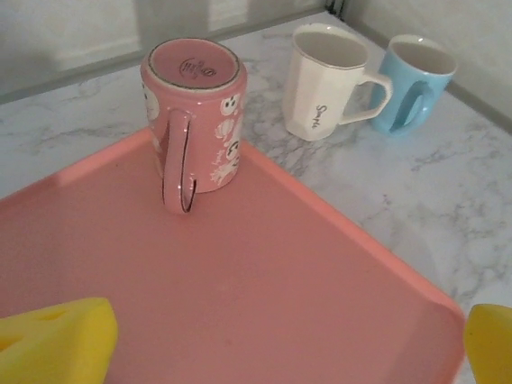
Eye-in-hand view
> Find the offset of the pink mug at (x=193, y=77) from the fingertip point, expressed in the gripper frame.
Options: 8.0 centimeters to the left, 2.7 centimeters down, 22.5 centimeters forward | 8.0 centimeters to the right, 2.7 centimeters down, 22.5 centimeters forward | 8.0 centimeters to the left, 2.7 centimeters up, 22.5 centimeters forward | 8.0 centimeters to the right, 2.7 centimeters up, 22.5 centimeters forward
8.0 centimeters to the left, 2.7 centimeters up, 22.5 centimeters forward
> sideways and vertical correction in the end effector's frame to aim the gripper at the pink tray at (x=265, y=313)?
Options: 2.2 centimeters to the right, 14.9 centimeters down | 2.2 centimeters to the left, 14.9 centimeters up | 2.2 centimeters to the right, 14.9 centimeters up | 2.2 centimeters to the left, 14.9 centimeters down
2.2 centimeters to the left, 14.9 centimeters down
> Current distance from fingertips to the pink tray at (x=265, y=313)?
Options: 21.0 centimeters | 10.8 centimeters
21.0 centimeters
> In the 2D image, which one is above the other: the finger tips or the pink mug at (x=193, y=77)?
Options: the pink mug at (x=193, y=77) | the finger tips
the pink mug at (x=193, y=77)
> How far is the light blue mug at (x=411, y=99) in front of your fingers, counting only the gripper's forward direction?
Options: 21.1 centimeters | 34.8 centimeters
34.8 centimeters
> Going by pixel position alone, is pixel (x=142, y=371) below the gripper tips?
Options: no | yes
yes
